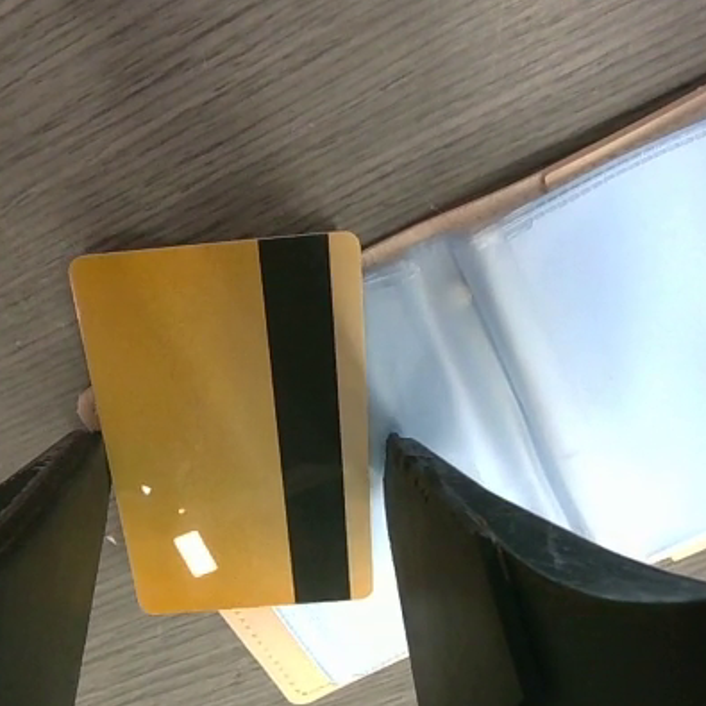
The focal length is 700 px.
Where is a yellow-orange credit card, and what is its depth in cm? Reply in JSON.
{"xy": [226, 351], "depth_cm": 13.0}
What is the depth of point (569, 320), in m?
0.14
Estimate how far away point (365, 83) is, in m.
0.12
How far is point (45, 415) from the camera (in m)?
0.15
